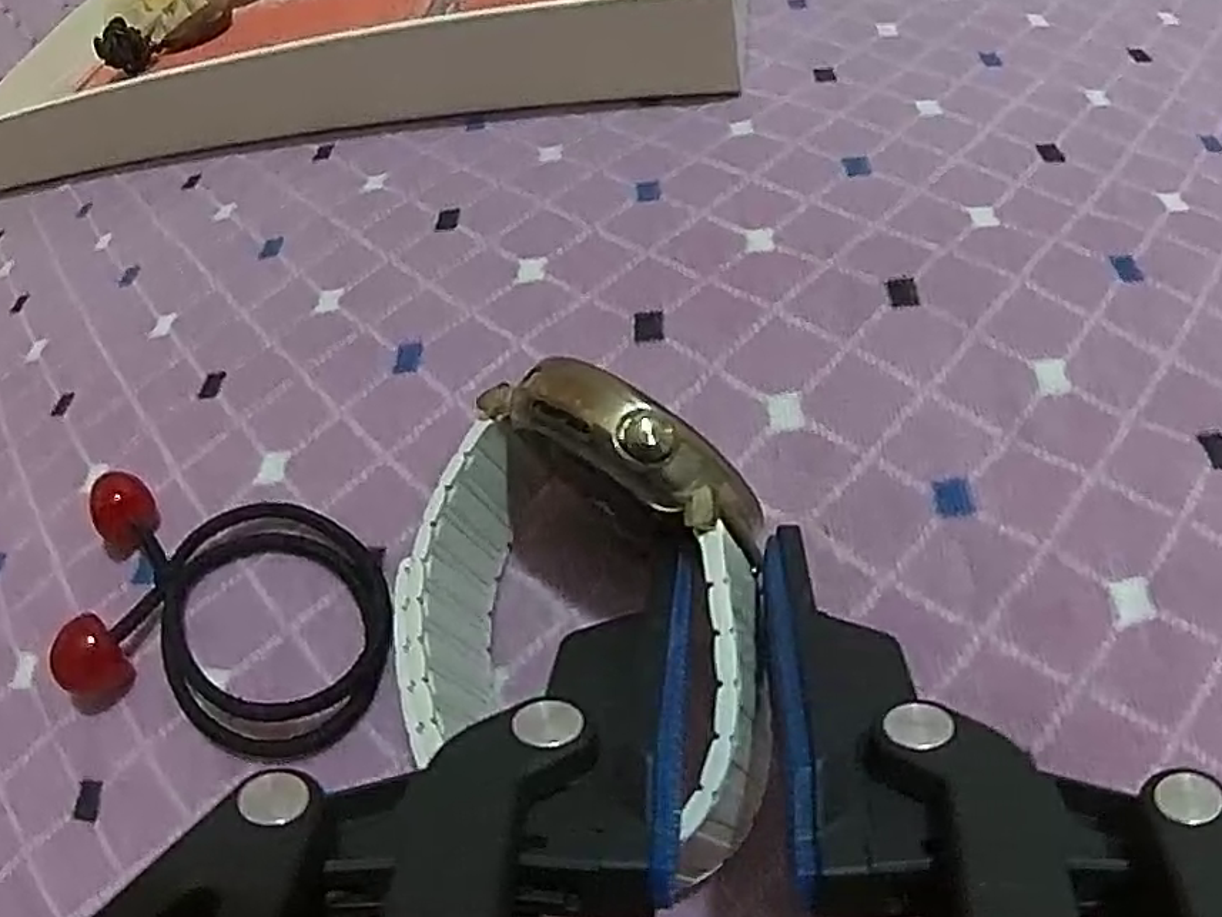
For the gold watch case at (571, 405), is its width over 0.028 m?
No
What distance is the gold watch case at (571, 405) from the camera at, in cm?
12.0
